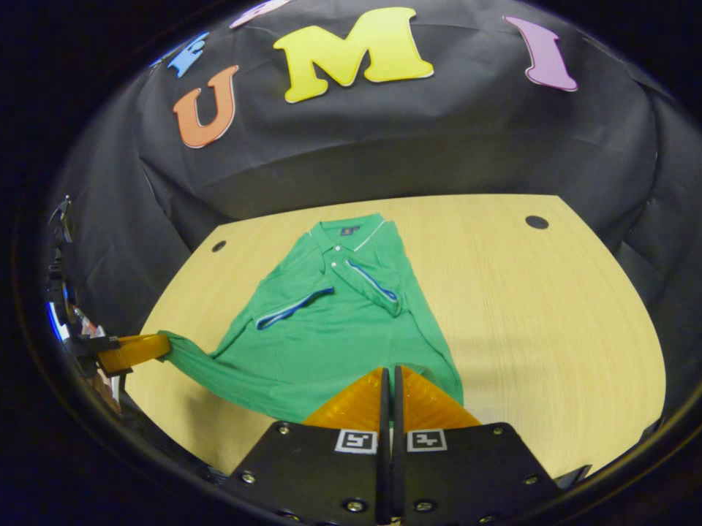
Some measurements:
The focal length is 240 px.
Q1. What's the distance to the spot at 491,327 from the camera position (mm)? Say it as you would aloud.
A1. Two hundred fifty-five millimetres

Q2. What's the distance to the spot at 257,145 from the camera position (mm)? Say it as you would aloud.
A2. Five hundred thirty-five millimetres

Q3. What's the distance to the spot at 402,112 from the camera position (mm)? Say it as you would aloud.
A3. Four hundred six millimetres

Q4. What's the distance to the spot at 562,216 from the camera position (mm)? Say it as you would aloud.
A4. Three hundred sixty-seven millimetres

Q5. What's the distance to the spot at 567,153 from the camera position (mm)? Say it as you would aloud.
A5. Three hundred twenty-three millimetres

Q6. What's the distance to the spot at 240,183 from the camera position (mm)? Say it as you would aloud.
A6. Six hundred thirty-four millimetres

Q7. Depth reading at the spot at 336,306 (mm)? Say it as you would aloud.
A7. Three hundred fifty-one millimetres

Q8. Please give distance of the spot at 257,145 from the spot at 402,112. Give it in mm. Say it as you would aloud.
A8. Three hundred ninety-two millimetres

